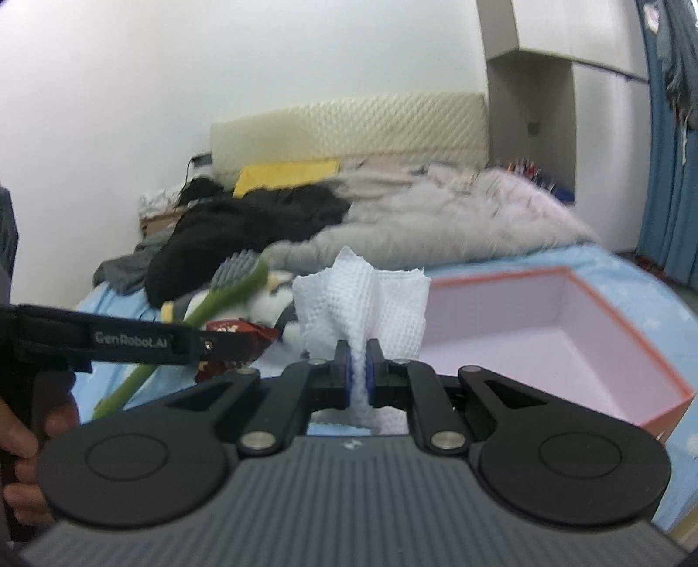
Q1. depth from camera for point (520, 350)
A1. Depth: 47 centimeters.

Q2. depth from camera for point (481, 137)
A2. Depth: 185 centimeters.

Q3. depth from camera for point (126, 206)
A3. Depth: 163 centimeters.

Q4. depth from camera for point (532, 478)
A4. Depth: 4 centimeters.

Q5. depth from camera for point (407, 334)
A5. Depth: 16 centimeters.

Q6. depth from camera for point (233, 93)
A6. Depth: 186 centimeters.

